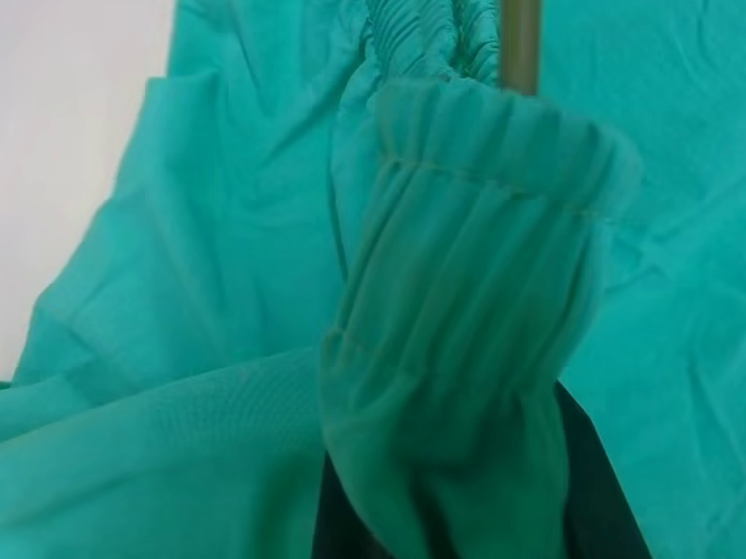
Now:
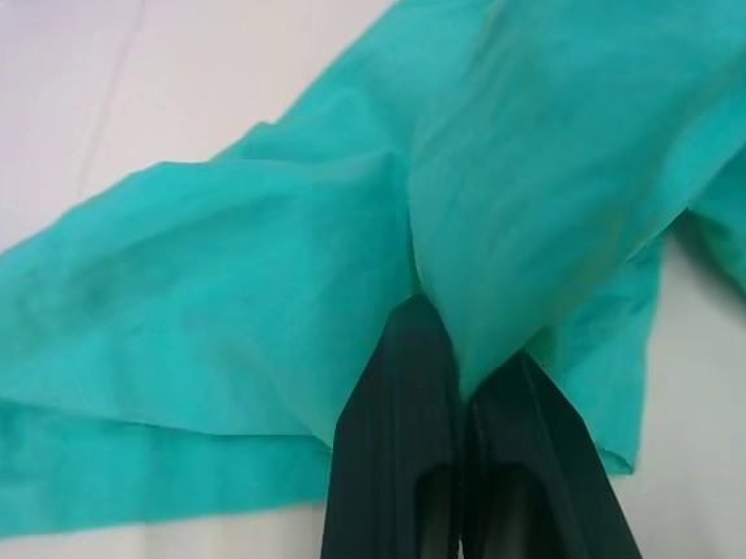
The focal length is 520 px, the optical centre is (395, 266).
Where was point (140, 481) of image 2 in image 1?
out of view
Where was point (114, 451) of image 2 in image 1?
out of view
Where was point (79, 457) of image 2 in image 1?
out of view
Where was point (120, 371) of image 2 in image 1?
out of view
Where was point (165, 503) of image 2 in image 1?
out of view
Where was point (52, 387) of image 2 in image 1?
out of view
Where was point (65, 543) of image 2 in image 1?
out of view
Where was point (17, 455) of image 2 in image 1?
out of view
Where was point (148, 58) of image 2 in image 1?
out of view
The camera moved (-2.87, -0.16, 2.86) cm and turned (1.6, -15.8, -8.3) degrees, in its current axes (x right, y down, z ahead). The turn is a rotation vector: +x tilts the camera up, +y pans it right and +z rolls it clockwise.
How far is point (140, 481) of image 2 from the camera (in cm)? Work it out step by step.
Match in image 1: out of view, so can't triangulate
Estimated depth ≈ 14.3 cm
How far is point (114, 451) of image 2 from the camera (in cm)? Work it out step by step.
Match in image 1: out of view, so can't triangulate
Estimated depth ≈ 14.6 cm
